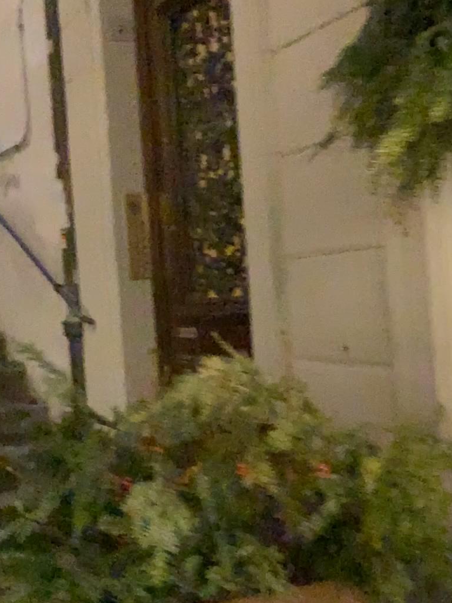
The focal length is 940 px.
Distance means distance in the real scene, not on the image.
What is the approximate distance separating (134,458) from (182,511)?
0.45 feet

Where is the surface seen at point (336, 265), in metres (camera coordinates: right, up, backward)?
(0.26, 0.09, -2.24)

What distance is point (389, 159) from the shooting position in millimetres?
1654

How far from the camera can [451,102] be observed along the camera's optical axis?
5.20ft

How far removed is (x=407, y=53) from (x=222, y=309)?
1.76 m

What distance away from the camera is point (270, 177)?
2477 millimetres

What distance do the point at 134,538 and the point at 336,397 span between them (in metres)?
0.86

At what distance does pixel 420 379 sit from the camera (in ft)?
6.53

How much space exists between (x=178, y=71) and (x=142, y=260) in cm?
72

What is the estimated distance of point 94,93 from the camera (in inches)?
146

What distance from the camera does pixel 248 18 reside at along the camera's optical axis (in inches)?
97.9

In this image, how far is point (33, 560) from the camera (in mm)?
1656

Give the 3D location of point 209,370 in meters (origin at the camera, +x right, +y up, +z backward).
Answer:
(-0.03, -0.12, -1.66)

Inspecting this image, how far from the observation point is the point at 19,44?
4.39 meters

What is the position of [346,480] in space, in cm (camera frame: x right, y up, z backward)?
(22, -33, -172)

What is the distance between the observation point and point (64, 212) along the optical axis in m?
3.97
